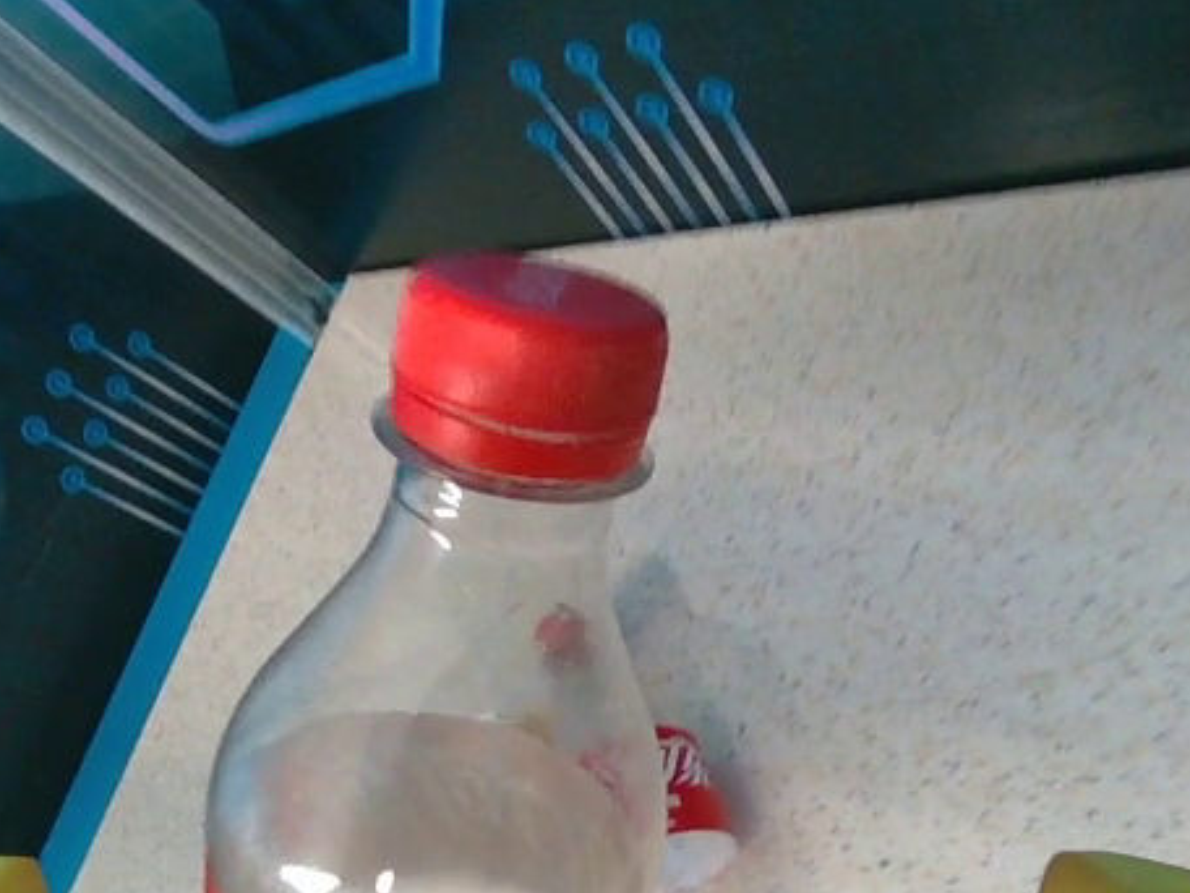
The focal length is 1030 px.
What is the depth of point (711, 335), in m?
0.535
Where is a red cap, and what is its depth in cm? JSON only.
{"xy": [528, 364], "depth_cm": 10.0}
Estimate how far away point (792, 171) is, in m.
0.507
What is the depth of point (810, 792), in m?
0.401
